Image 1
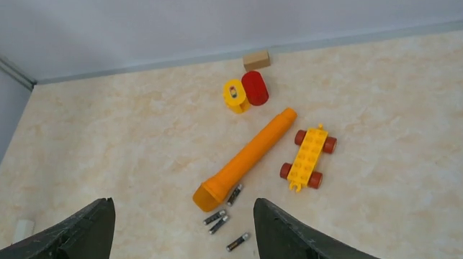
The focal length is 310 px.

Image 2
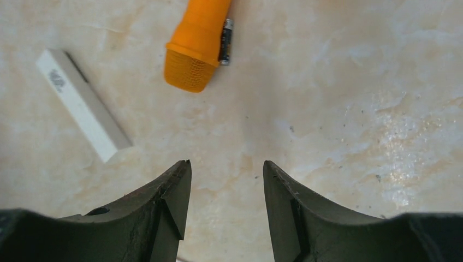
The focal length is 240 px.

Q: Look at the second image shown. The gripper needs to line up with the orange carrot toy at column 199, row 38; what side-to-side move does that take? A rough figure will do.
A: left 2 cm
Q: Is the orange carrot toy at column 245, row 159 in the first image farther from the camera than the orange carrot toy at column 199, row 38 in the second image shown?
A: yes
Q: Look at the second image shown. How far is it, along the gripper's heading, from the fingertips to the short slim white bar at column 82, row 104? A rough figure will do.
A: approx. 12 cm
